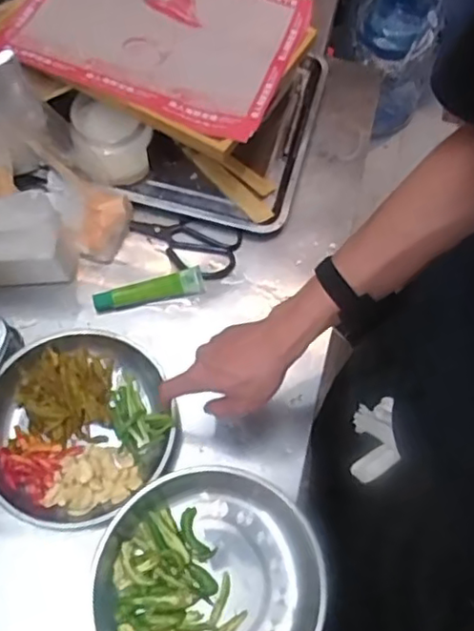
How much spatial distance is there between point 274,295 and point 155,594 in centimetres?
40.1

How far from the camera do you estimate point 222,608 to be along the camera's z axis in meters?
0.717

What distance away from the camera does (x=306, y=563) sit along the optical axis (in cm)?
73.6

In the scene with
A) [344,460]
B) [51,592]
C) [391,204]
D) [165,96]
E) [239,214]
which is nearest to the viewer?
[391,204]

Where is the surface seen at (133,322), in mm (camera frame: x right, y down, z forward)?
(-140, 9, 855)

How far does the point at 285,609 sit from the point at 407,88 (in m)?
1.568

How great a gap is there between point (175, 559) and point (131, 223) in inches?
17.27

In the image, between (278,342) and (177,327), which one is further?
(177,327)

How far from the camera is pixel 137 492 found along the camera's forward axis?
0.728 m

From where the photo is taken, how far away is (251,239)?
0.886 metres

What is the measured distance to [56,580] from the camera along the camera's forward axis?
0.731 m

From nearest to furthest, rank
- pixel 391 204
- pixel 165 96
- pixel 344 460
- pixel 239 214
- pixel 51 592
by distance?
1. pixel 391 204
2. pixel 344 460
3. pixel 51 592
4. pixel 165 96
5. pixel 239 214

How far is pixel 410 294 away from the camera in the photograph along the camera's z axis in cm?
55.1

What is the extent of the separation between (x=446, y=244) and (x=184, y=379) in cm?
30.0

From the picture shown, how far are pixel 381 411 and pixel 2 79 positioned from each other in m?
0.591

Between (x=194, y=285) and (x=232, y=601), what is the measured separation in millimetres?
393

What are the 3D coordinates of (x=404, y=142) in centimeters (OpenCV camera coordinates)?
(51.3, -52.9, 188.9)

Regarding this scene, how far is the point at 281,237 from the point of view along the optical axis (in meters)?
0.889

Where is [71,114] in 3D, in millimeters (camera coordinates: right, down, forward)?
(-222, -269, 845)

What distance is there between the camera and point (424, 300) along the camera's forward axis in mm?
533

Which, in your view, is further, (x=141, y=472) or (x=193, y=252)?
(x=193, y=252)

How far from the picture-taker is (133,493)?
734mm

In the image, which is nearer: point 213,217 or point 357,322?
point 357,322
